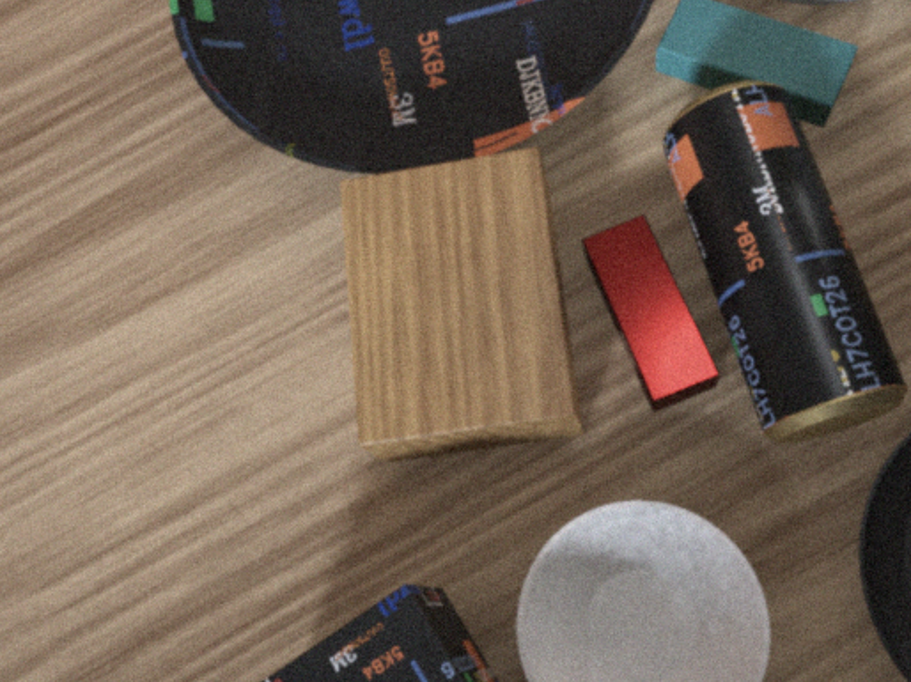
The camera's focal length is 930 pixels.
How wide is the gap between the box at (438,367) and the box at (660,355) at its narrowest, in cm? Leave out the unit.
1
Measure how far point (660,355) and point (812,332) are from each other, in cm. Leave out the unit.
6
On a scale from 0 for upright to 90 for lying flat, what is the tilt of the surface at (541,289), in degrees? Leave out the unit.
90
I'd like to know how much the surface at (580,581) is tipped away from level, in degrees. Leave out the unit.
44
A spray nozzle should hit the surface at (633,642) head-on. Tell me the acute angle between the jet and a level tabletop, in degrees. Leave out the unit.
90
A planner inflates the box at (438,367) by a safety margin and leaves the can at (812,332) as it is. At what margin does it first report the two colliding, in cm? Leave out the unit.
5
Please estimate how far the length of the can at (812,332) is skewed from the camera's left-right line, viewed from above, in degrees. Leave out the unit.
76
